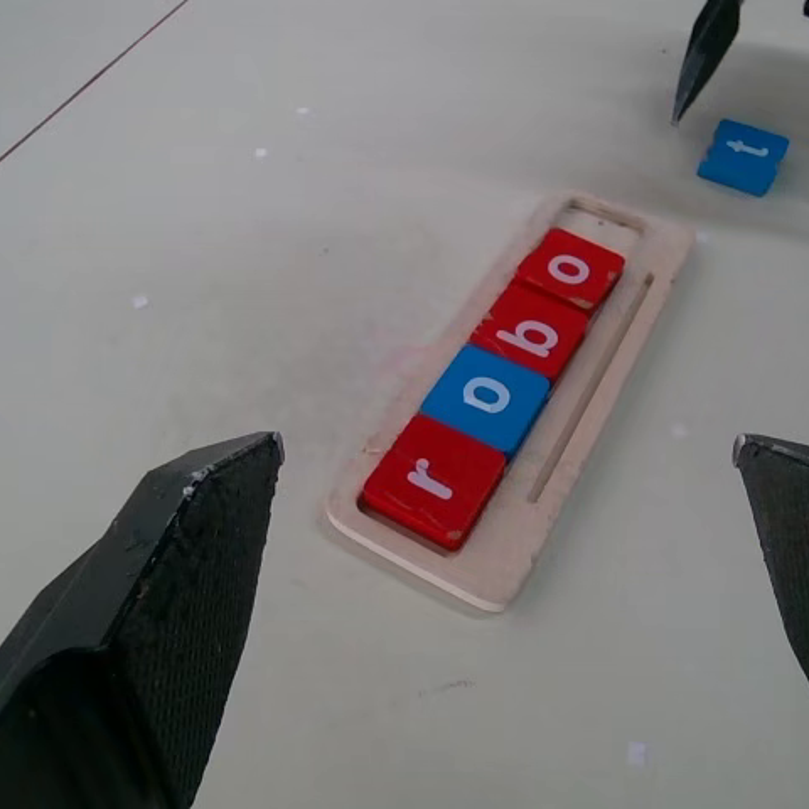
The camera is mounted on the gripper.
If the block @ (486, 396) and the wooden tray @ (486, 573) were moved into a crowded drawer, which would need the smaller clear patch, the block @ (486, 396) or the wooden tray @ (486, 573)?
the block

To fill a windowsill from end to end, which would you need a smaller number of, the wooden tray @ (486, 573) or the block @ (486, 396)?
the wooden tray

